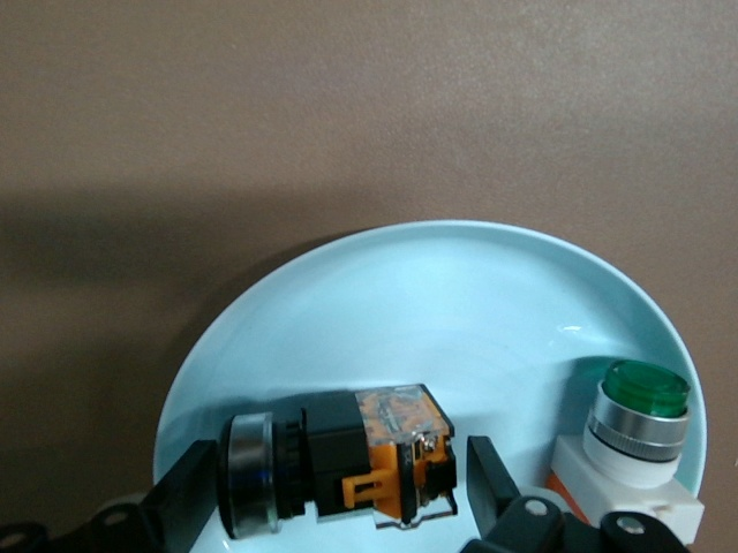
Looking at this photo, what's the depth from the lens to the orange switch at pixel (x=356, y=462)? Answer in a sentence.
The range from the camera to the orange switch at pixel (x=356, y=462) is 0.125 meters.
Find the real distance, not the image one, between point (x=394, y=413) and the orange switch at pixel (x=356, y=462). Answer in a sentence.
Going straight from point (x=394, y=413) to the orange switch at pixel (x=356, y=462) covers 0.021 meters.
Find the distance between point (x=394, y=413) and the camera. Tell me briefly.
Point (x=394, y=413) lies at roughly 0.140 meters from the camera.
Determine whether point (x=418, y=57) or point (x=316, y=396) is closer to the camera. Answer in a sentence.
For point (x=418, y=57) versus point (x=316, y=396), closer to the camera is point (x=418, y=57).
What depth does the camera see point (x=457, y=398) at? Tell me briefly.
Point (x=457, y=398) lies at roughly 0.157 meters from the camera.
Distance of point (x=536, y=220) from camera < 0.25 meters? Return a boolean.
true
